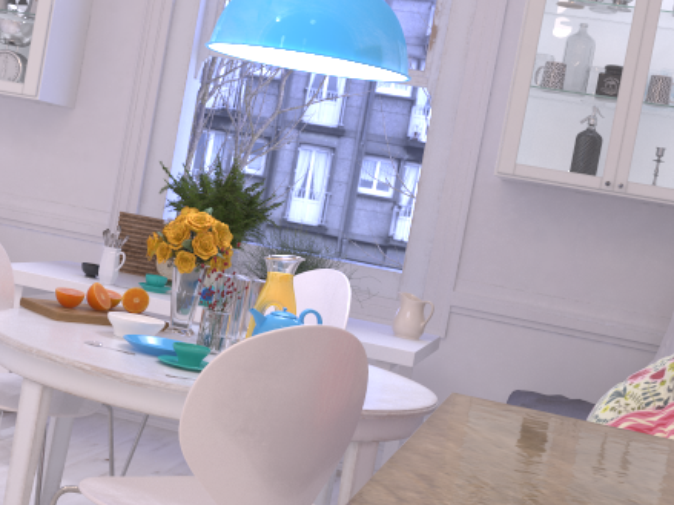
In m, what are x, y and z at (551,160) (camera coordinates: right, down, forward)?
(0.75, -0.33, 4.94)

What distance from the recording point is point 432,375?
542 cm

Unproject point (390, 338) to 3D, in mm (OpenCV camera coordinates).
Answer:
(179, 292, 4703)

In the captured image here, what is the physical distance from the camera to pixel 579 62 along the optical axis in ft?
16.1

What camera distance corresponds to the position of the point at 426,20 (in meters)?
5.56

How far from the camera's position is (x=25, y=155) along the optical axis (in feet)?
18.8

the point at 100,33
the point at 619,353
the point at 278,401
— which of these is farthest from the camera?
the point at 100,33

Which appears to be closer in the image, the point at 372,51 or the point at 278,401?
the point at 278,401

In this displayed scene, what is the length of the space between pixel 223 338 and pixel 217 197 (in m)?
1.61

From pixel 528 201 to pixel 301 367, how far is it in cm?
305

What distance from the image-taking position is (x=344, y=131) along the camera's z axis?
8.87 metres

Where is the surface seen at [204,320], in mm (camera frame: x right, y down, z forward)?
(-328, 168, 3375)

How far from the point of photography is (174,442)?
5.32 metres

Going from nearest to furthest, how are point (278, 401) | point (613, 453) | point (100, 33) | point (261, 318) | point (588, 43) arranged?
point (613, 453)
point (278, 401)
point (261, 318)
point (588, 43)
point (100, 33)

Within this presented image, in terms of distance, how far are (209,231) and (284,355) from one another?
1251 millimetres

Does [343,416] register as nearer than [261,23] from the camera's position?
Yes

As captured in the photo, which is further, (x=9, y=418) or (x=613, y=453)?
(x=9, y=418)

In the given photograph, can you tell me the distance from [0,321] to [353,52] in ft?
3.66

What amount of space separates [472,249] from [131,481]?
2.88 meters

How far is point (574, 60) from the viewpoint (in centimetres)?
492

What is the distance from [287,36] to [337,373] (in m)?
1.23

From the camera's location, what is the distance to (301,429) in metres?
2.46

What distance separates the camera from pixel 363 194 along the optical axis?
29.0ft
